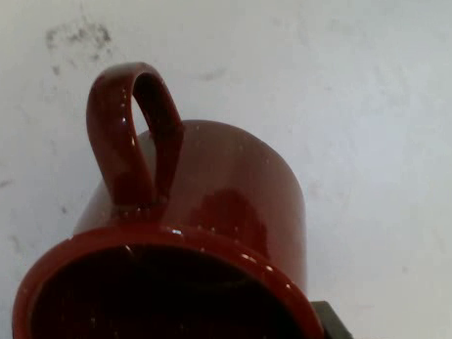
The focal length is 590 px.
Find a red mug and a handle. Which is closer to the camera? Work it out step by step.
Red mug: pixel (180, 268), depth ≈ 23.1 cm
Handle: pixel (132, 188), depth ≈ 14.7 cm
Comparison: 14.7 < 23.1
Answer: handle
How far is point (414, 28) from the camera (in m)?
0.273
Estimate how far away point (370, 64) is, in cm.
27.6
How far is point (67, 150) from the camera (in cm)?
30.2
